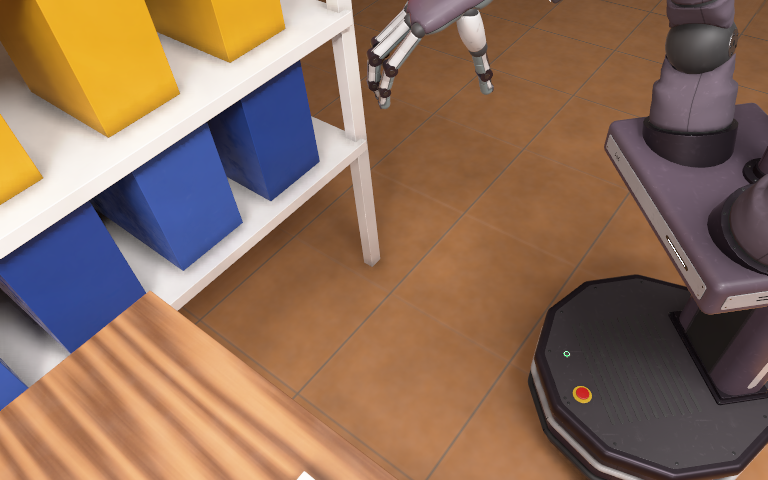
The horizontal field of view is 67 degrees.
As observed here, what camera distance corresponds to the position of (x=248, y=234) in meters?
1.496

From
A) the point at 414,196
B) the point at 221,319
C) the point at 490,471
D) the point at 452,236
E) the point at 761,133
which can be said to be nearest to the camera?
the point at 761,133

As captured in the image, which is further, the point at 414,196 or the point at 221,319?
the point at 414,196

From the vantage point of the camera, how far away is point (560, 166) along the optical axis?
2453 millimetres

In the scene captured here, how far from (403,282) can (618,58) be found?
1795 mm

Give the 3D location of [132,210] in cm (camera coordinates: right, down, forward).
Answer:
(-59.1, -6.9, 136.2)

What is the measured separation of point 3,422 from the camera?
89.3cm

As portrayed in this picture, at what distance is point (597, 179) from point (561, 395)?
1181mm

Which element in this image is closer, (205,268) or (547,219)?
(205,268)

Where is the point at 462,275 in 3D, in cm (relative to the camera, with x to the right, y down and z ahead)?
(28.4, 12.9, 209.9)

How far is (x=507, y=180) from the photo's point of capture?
2418 mm

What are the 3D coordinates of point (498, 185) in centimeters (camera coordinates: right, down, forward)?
(47.4, -22.6, 240.1)

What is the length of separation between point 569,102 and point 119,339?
235.8 cm

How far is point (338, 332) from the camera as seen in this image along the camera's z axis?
1.971 m

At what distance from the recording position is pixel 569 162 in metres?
2.466

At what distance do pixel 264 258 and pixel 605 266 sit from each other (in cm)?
126.1

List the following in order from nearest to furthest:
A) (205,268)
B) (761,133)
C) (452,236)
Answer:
(761,133) → (205,268) → (452,236)

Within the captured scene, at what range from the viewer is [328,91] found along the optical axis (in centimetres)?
295.0

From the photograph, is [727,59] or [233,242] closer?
[727,59]

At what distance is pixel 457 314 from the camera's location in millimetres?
1987

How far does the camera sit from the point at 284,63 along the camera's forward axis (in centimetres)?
132.1

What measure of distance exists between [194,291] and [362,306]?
74.6cm

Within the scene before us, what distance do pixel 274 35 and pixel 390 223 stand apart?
1.057 meters
